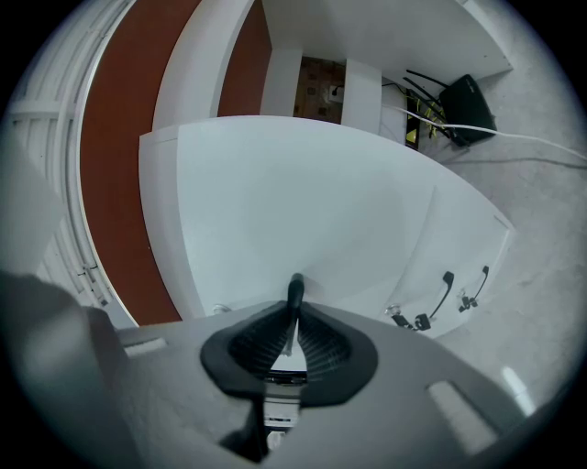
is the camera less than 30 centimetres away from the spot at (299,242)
Yes
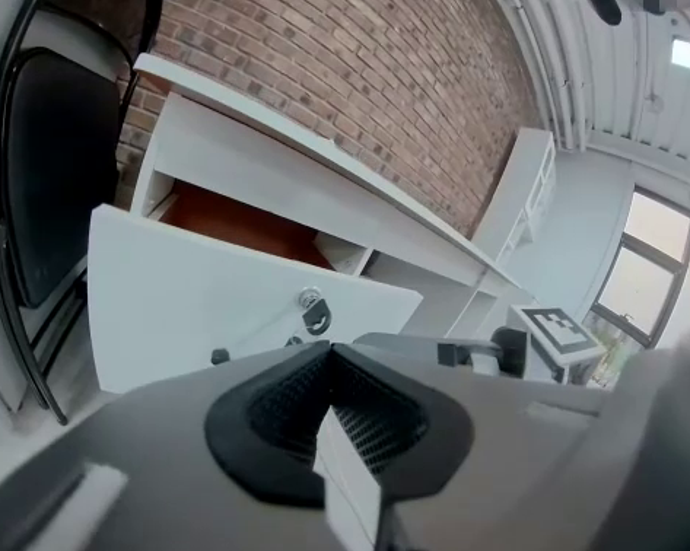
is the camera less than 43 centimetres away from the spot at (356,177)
Yes
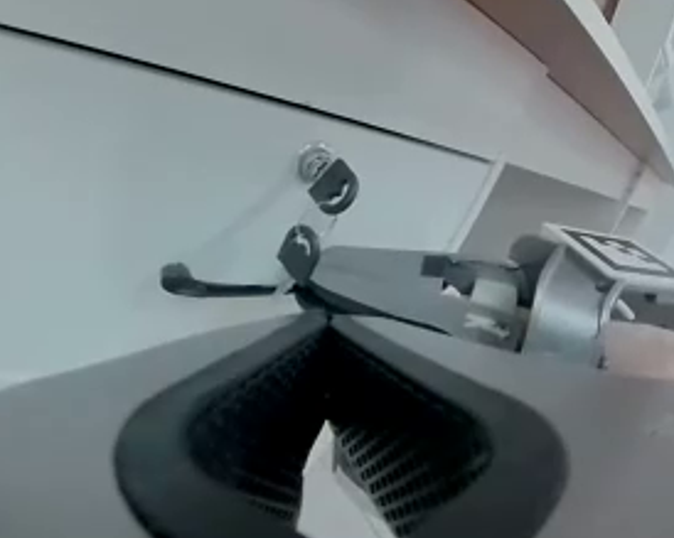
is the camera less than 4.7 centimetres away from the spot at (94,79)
No
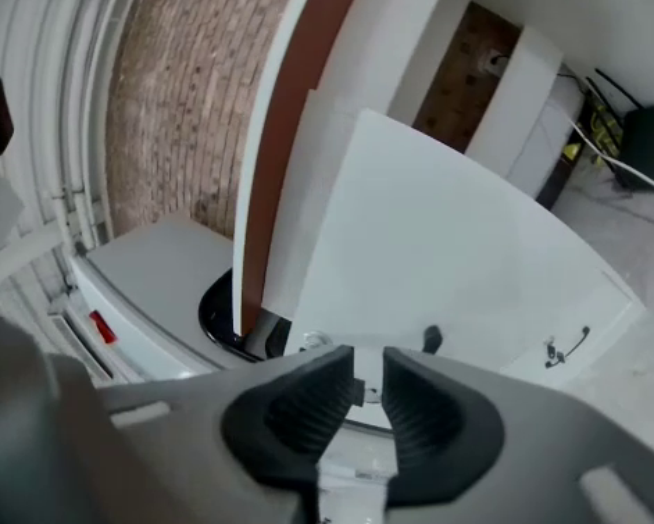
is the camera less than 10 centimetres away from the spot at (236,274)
No
